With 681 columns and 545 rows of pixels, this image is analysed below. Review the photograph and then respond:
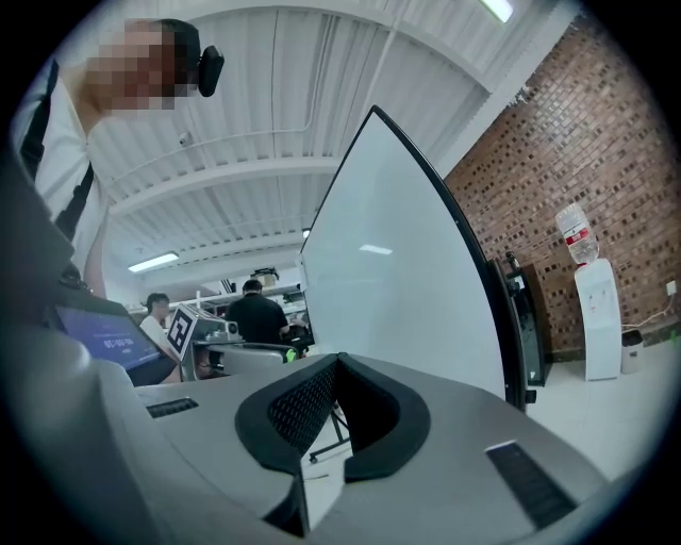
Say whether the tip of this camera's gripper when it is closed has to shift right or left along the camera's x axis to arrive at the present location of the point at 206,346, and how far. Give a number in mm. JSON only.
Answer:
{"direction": "left", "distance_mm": 161}

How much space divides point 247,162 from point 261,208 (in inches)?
38.40

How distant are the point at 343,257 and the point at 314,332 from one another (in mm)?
889

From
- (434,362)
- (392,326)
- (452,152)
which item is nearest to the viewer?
(434,362)

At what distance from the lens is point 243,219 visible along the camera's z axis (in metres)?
2.771

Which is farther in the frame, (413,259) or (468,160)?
(468,160)

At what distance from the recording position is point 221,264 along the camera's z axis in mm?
3564

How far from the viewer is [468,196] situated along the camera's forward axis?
1964mm

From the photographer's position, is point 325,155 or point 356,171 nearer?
point 356,171

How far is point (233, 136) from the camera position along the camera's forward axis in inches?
54.22

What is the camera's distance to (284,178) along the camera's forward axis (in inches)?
87.72

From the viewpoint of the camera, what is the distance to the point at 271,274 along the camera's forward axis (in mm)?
3229

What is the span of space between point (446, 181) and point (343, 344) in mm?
3009

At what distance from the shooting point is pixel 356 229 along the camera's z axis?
0.663 m

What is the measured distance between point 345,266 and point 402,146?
548 mm

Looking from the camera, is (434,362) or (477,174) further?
(477,174)

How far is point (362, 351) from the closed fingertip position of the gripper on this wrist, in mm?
691

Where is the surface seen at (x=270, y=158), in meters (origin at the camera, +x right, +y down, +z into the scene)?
(-0.967, -1.526, 1.843)

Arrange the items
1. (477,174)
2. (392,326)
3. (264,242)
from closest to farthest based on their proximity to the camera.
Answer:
(392,326) → (477,174) → (264,242)

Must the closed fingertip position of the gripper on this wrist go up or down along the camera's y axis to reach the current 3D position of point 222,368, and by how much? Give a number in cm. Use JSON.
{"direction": "down", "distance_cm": 6.5}

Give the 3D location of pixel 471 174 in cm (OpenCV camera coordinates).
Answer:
(198.8, -145.5, 183.7)

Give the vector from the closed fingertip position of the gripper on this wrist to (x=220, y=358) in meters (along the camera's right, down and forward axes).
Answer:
(-0.134, 0.051, 0.041)

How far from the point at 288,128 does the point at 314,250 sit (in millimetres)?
1676

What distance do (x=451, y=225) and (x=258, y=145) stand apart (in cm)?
235.9

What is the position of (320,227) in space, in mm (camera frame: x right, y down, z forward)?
(-133, -272, 1012)

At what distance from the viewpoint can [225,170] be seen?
64.94 inches

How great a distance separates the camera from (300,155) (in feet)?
6.400
